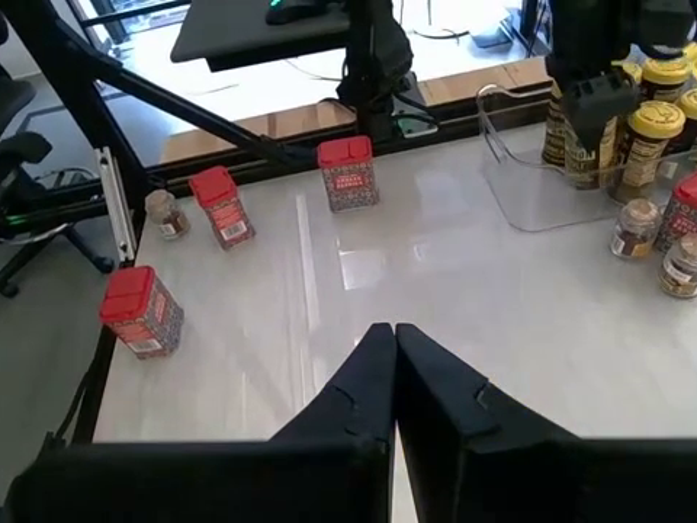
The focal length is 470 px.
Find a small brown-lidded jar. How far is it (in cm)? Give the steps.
Position in the image: (639, 217)
Opposite edges: (628, 257), (644, 200)
Apparent size = √((644 − 628)² + (257 − 200)²) = 59 px
Real size ≈ 6.2 cm
Distance from the camera = focal length × real size ÷ apparent size = 470 × 6.2 ÷ 59 = 49.4 cm
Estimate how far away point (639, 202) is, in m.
0.481
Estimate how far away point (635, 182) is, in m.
0.525
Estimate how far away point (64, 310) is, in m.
1.743
